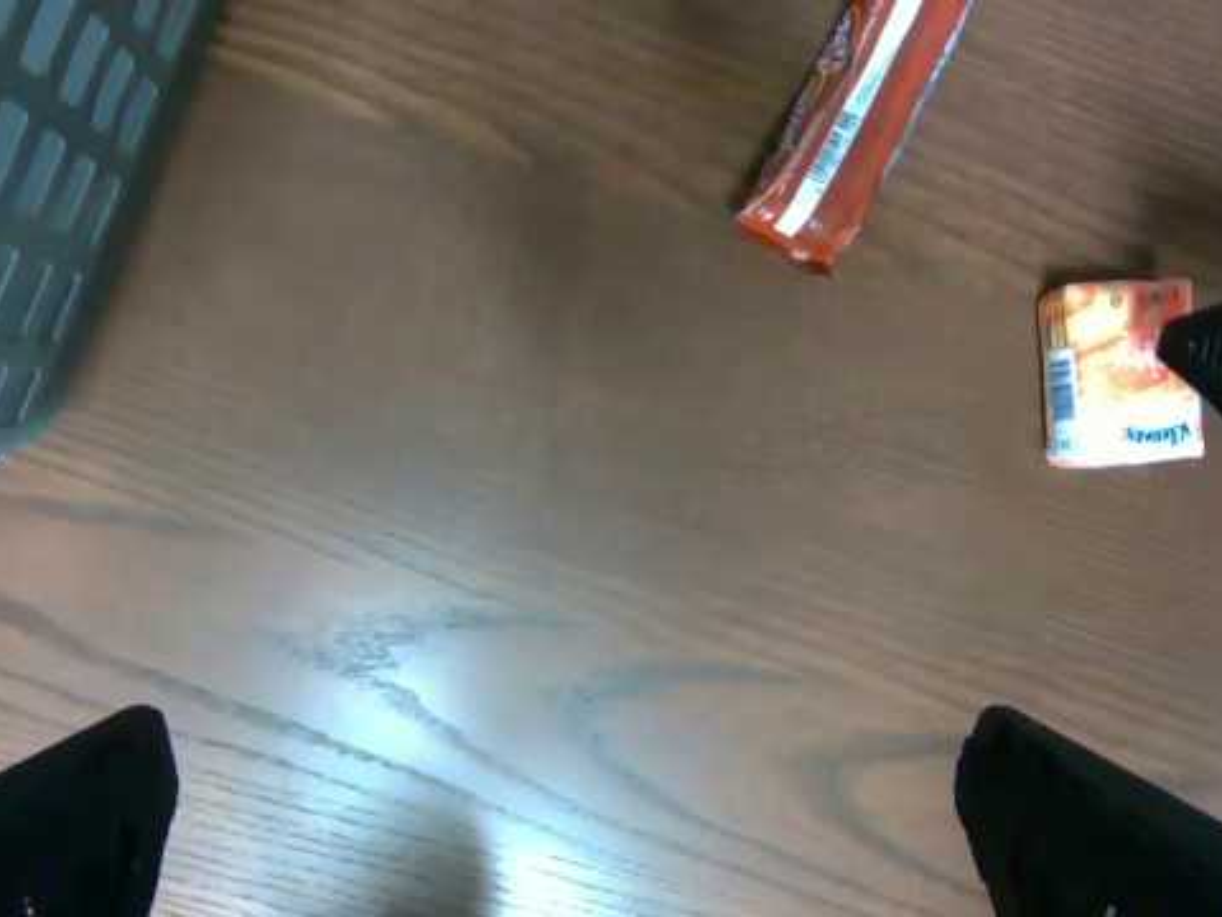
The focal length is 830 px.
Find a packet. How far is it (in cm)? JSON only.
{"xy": [889, 49], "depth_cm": 32.3}
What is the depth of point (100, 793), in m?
0.082
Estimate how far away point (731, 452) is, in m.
0.356
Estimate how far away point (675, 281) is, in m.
0.352
